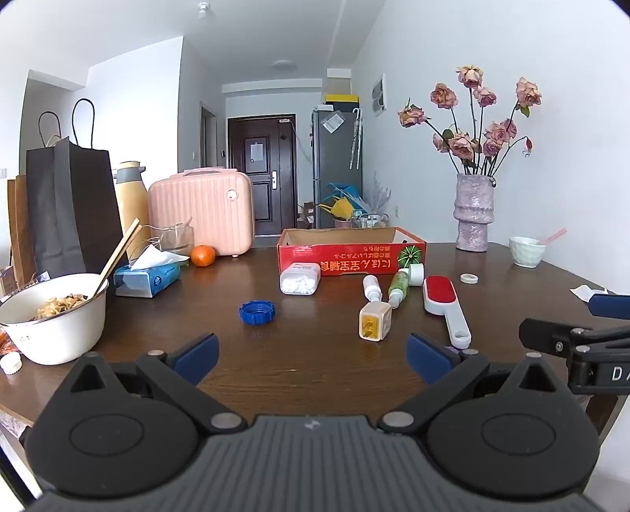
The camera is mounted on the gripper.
The distance from the camera to the white lid seen at (469, 277) is 0.570 metres.
The range from the camera to the small cup seen at (527, 251) is 0.627 metres.
The camera's distance to the red-and-white lint brush seen at (445, 307) comes out to 0.410 metres.
Taking depth into account, the pink case seen at (202, 210) and the white bottle seen at (371, 286) are 0.505 metres apart.
In the comparison between the tissue pack seen at (147, 277) and the blue cap seen at (257, 312), the closer to the camera is the blue cap.
